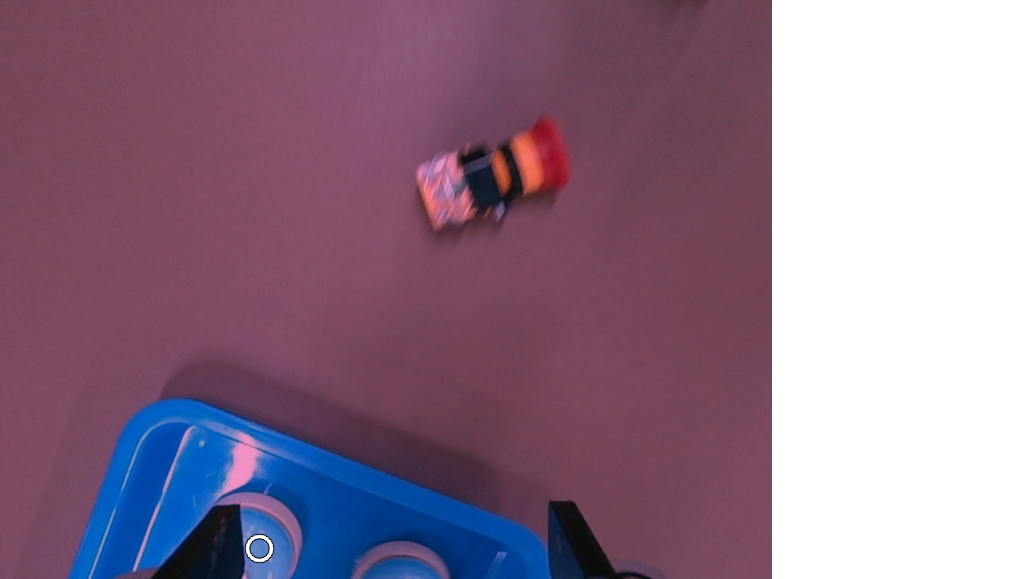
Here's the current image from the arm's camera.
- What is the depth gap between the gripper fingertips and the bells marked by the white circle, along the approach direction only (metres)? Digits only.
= 0.108
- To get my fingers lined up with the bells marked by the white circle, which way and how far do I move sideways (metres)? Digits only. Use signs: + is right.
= -0.080
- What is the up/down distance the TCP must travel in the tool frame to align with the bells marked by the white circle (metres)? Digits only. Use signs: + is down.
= +0.075
